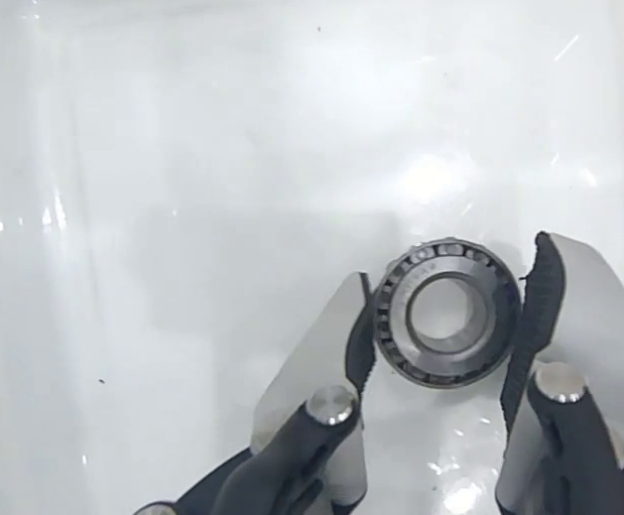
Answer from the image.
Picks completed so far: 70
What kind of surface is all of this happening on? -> A glossy white surface.
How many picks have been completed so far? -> So far, 70 picks have been completed.
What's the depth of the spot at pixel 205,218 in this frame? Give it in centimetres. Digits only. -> 13.7
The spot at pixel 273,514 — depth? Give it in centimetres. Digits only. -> 7.1
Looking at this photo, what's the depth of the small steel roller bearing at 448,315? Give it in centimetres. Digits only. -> 12.0
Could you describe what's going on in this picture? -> A metal roller bearing sits between the two jaws of a gripper, which reach in from the bottom and right of the view. The jaws are pale with dark, ridged inner pads. Everything is set against a shiny white background with a few bright reflections and small dark specks.
